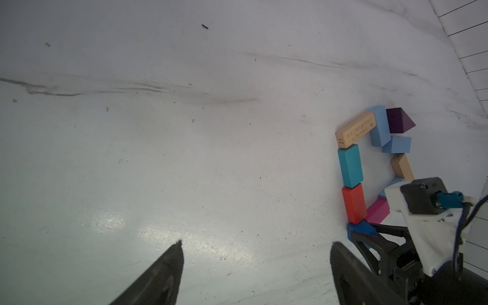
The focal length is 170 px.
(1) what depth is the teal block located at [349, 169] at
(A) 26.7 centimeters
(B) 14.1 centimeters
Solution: (A)
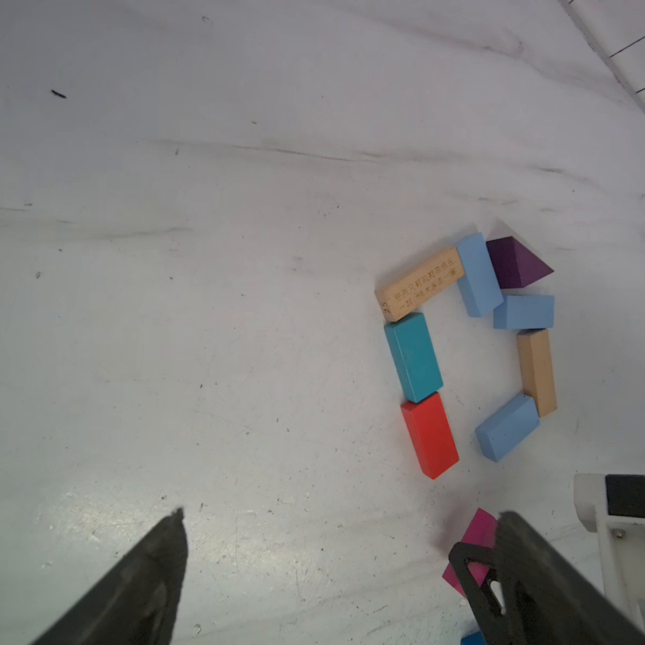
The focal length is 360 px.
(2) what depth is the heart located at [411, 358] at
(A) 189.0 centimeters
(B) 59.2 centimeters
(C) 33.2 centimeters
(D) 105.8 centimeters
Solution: (C)
